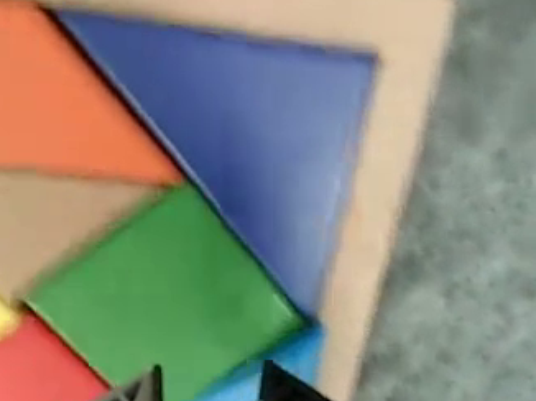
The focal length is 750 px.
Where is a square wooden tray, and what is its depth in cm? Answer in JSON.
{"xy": [411, 147], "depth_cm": 11.6}
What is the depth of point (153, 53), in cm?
10.8
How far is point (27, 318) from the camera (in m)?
0.13
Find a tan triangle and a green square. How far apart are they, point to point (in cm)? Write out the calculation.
Tan triangle: at (9, 214), depth ≈ 11.7 cm
Green square: at (166, 296), depth ≈ 12.5 cm
Gap in the image plane ≈ 2.7 cm
Depth gap = 12.5 − 11.7 = 0.8 cm
Total distance = √(gap in the image plane² + depth gap²) = √(2.7² + 0.8²) = 2.8 cm
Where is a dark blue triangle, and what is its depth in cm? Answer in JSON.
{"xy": [247, 130], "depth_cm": 11.4}
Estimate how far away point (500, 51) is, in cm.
11.4
